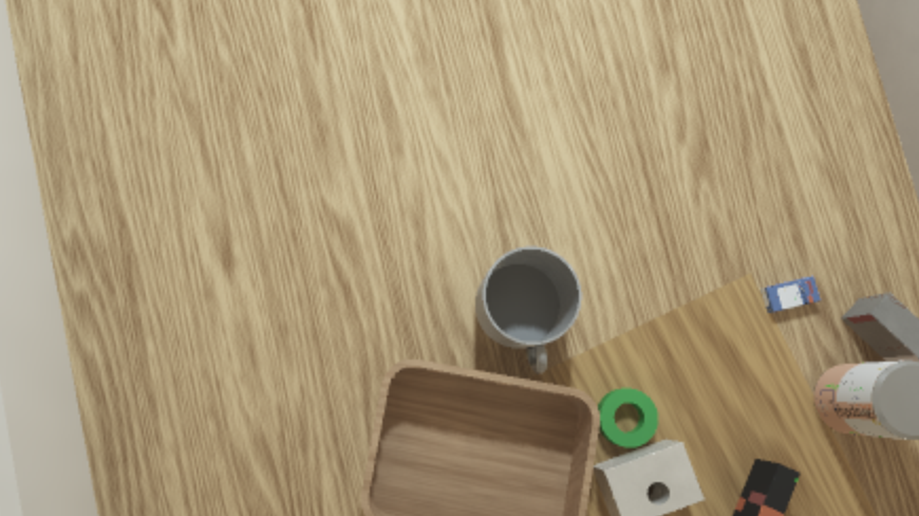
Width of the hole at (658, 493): 23 mm
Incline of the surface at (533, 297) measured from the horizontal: 0°
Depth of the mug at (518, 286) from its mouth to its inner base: 83 mm
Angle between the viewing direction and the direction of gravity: 11°
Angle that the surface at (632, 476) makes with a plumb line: 90°
